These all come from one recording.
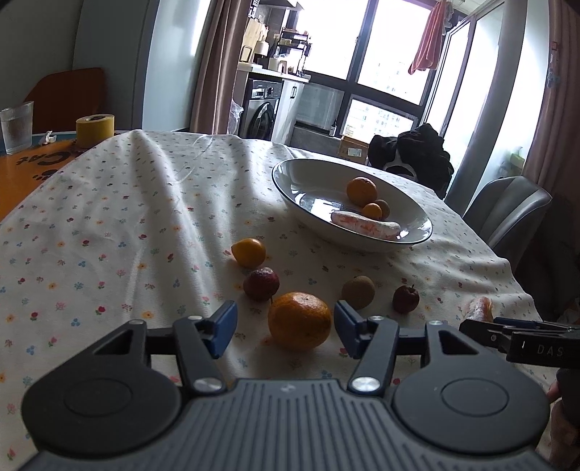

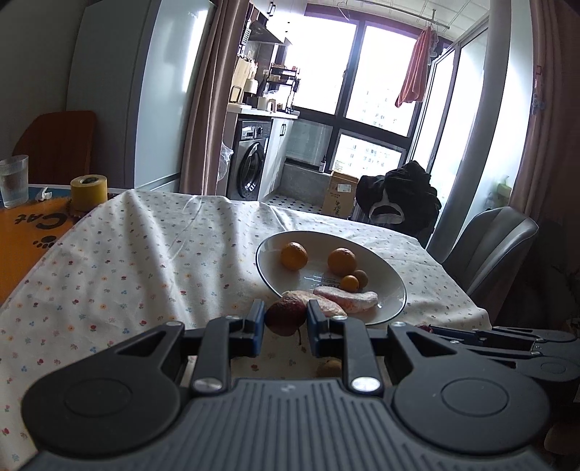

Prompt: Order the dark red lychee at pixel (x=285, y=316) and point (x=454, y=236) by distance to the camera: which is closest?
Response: The dark red lychee at pixel (x=285, y=316)

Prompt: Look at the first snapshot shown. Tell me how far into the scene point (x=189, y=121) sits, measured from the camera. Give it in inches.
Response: 44.4 inches

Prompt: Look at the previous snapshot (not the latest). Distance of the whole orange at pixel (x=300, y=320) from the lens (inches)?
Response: 5.7 inches

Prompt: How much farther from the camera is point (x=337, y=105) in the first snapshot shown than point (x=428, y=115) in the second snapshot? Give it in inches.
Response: 21.9 inches

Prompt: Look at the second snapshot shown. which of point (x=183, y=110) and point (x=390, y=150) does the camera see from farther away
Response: Point (x=390, y=150)

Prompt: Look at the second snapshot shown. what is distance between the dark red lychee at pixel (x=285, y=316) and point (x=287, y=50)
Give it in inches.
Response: 127.5 inches

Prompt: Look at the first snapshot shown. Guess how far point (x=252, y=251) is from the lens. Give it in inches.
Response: 8.6 inches

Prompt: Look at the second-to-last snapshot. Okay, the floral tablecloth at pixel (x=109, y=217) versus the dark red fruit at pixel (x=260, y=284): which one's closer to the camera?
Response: The dark red fruit

